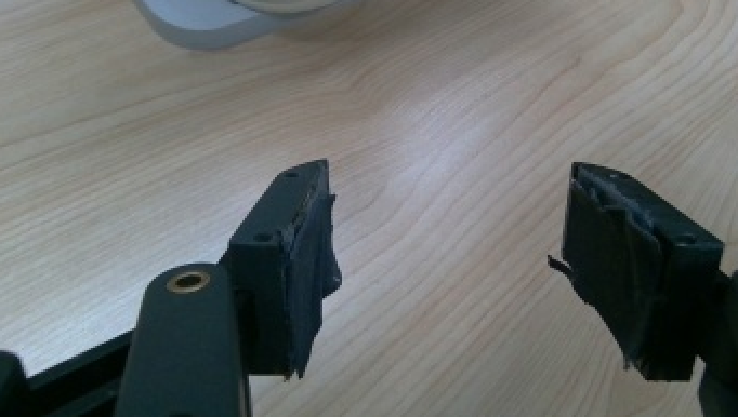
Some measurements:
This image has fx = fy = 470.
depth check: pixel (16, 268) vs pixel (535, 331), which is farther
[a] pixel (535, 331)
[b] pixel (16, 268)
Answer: [a]
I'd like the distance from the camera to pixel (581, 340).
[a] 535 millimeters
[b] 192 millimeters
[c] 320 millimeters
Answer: [b]
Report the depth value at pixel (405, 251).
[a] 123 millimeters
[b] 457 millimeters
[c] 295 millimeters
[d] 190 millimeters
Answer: [d]
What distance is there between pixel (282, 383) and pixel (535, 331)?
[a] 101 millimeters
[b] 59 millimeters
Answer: [a]
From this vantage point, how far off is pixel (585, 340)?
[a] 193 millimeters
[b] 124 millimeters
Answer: [a]
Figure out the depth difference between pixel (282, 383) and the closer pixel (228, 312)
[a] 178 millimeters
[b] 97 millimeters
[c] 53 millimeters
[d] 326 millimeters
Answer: [b]
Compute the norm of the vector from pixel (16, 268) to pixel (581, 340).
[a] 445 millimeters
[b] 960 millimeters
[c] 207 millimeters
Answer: [c]
